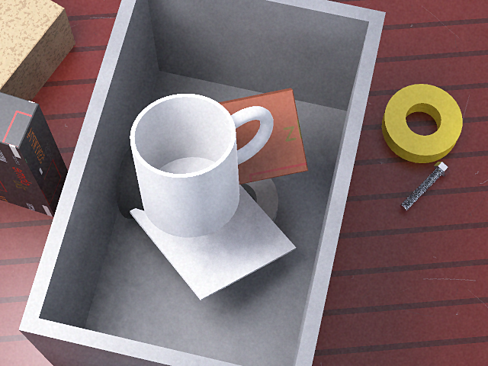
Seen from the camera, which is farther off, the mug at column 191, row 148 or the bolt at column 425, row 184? The bolt.
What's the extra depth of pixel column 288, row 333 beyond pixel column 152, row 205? Around 129 millimetres.
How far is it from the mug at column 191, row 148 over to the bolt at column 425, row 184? Around 239 millimetres.
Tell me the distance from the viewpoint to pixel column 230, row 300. Around 877 millimetres.
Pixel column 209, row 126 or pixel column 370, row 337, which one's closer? Pixel column 209, row 126.
